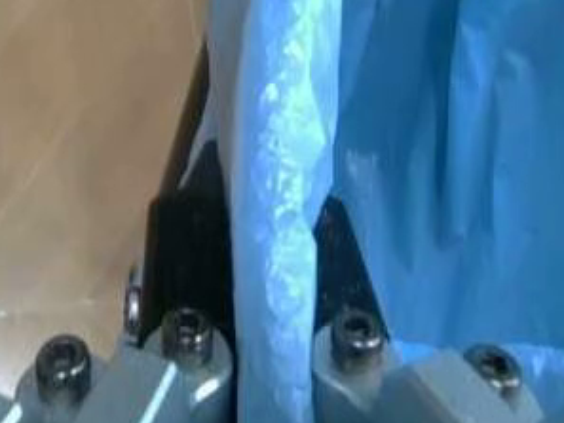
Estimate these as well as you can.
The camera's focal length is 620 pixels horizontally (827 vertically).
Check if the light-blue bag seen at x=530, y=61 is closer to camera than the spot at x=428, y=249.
Yes

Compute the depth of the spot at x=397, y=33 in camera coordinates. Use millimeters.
About 197 millimeters.

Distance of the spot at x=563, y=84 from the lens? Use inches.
Depth: 7.9 inches.

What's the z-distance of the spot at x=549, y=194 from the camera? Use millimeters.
217 millimeters or so.

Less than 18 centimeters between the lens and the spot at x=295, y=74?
Yes

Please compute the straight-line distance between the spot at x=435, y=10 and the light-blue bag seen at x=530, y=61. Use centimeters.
Close to 3.1 centimeters.

